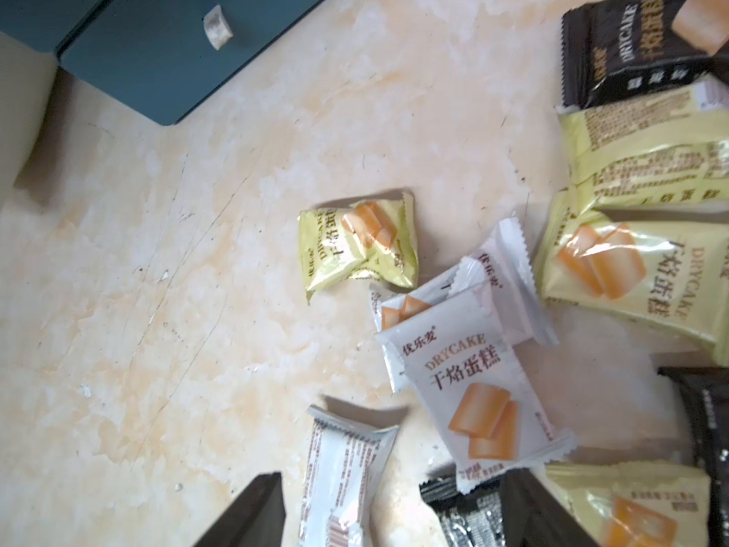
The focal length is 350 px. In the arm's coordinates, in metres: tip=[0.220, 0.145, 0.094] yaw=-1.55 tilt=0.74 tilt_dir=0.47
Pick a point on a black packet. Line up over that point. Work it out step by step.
Black packet: pixel (473, 533)
Spot straight below the gripper: (441, 452)
Offset right in the picture ≈ 0.011 m
Offset up in the picture ≈ -0.033 m
Picture right, in the arm's axes = (cos(yaw), sin(yaw)) = (cos(-1.55), sin(-1.55)) = (0.021, -1.000)
Picture up, in the arm's axes = (-sin(yaw), cos(yaw)) = (1.000, 0.021)
Move = offset right · picture right + offset up · picture up = 0.011 · (0.021, -1.000) + (-0.033) · (1.000, 0.021) = (-0.033, -0.012) m
New position = tip + move = (0.220, 0.145) + (-0.033, -0.012) = (0.187, 0.133) m
Length of the move = √((-0.033)² + (-0.012)²) = 0.035 m
Lined up to begin with (within 0.02 m)? 0.035 ≥ 0.02, so no
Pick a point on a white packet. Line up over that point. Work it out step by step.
White packet: pixel (345, 507)
Spot straight below the gripper: (441, 452)
Offset right in the picture ≈ -0.053 m
Offset up in the picture ≈ -0.031 m
Picture right, in the arm's axes = (cos(yaw), sin(yaw)) = (cos(-1.55), sin(-1.55)) = (0.021, -1.000)
Picture up, in the arm's axes = (-sin(yaw), cos(yaw)) = (1.000, 0.021)
Move = offset right · picture right + offset up · picture up = -0.053 · (0.021, -1.000) + (-0.031) · (1.000, 0.021) = (-0.032, 0.052) m
New position = tip + move = (0.220, 0.145) + (-0.032, 0.052) = (0.188, 0.197) m
Length of the move = √((-0.032)² + 0.052²) = 0.061 m
Lined up to begin with (within 0.02 m)? 0.061 ≥ 0.02, so no
